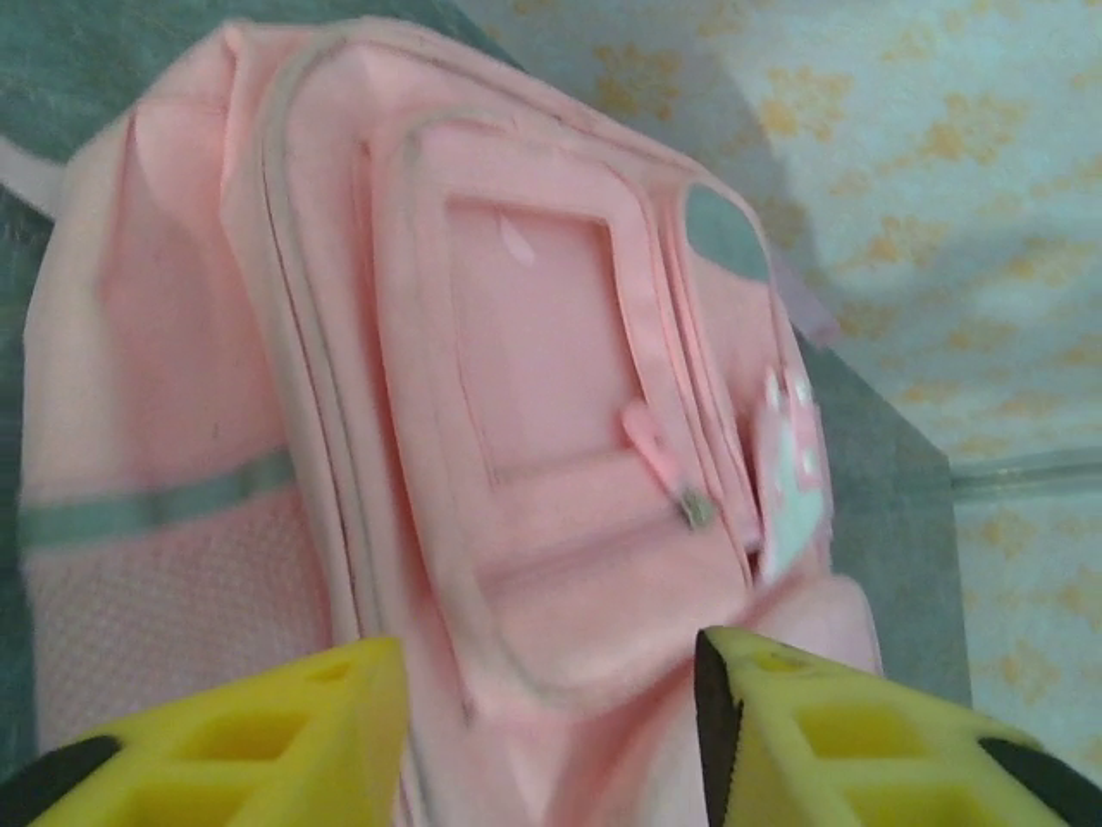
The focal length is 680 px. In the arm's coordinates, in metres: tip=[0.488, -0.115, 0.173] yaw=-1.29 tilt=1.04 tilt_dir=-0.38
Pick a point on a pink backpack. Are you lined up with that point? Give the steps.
Pink backpack: at (410, 352)
Spot straight below the gripper: (276, 651)
Error right in the picture: about 0.009 m
Error up in the picture: about 0.065 m
Picture right, in the arm's axes = (cos(yaw), sin(yaw)) = (cos(-1.29), sin(-1.29)) = (0.277, -0.961)
Picture up, in the arm's axes = (-sin(yaw), cos(yaw)) = (0.961, 0.277)
Move = error right * picture right + error up * picture up = 0.009 * (0.277, -0.961) + 0.065 * (0.961, 0.277) = (0.065, 0.009) m
New position = tip + move = (0.488, -0.115) + (0.065, 0.009) = (0.553, -0.106) m
Distance to move = sqrt(0.065^2 + 0.009^2) = 0.066 m
Lined up (within 0.02 m)? 0.066 >= 0.02, so no
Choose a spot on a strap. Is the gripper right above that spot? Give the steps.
Strap: at (31, 176)
Spot straight below the gripper: (276, 651)
Error right in the picture: about -0.058 m
Error up in the picture: about 0.133 m
Picture right, in the arm's axes = (cos(yaw), sin(yaw)) = (cos(-1.29), sin(-1.29)) = (0.277, -0.961)
Picture up, in the arm's axes = (-sin(yaw), cos(yaw)) = (0.961, 0.277)
Move = error right * picture right + error up * picture up = -0.058 * (0.277, -0.961) + 0.133 * (0.961, 0.277) = (0.112, 0.093) m
New position = tip + move = (0.488, -0.115) + (0.112, 0.093) = (0.600, -0.022) m
Distance to move = sqrt(0.112^2 + 0.093^2) = 0.146 m
Lined up (within 0.02 m)? 0.146 >= 0.02, so no
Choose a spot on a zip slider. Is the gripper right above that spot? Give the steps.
Zip slider: at (644, 435)
Spot straight below the gripper: (276, 651)
Error right in the picture: about 0.091 m
Error up in the picture: about 0.060 m
Picture right, in the arm's axes = (cos(yaw), sin(yaw)) = (cos(-1.29), sin(-1.29)) = (0.277, -0.961)
Picture up, in the arm's axes = (-sin(yaw), cos(yaw)) = (0.961, 0.277)
Move = error right * picture right + error up * picture up = 0.091 * (0.277, -0.961) + 0.060 * (0.961, 0.277) = (0.083, -0.071) m
New position = tip + move = (0.488, -0.115) + (0.083, -0.071) = (0.571, -0.186) m
Distance to move = sqrt(0.083^2 + (-0.071)^2) = 0.109 m
Lined up (within 0.02 m)? 0.109 >= 0.02, so no
